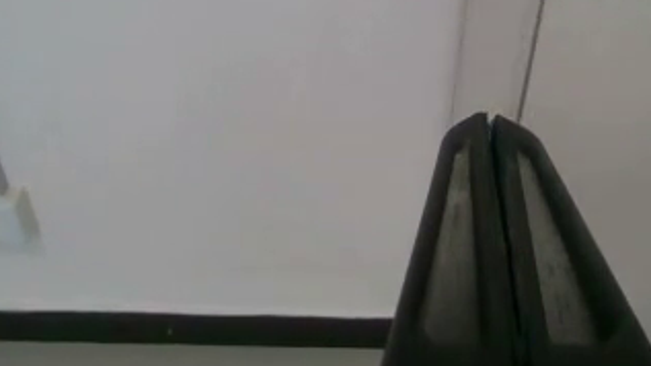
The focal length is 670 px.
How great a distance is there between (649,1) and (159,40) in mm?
530

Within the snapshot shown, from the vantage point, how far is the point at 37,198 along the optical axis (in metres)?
0.918

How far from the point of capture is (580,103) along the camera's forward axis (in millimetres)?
429

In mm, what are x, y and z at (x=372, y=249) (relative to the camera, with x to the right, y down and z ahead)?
(68, 92, 933)

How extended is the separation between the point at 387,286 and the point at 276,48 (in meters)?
0.392

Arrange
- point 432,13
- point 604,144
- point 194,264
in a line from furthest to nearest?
1. point 194,264
2. point 432,13
3. point 604,144

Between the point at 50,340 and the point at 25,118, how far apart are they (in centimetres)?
40.0

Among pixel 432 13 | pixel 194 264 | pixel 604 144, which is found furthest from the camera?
pixel 194 264

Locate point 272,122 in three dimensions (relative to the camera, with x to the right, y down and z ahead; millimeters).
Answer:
(-59, -72, 813)

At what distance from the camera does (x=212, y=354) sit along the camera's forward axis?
1057 mm

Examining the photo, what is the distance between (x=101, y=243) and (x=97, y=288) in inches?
3.66

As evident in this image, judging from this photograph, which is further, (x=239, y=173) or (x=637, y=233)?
(x=239, y=173)

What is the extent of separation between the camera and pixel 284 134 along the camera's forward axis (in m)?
0.822

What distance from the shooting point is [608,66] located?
0.411m

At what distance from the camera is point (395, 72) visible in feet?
2.476

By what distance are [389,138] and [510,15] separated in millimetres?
371

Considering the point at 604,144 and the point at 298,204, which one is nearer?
the point at 604,144

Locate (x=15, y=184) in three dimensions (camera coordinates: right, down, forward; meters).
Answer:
(-0.376, 0.000, 0.905)

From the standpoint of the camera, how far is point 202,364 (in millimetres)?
1048

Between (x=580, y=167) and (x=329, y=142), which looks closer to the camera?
(x=580, y=167)

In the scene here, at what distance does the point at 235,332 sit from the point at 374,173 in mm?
364

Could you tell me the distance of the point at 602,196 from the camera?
0.484 m

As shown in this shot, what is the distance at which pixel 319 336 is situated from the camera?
41.17 inches
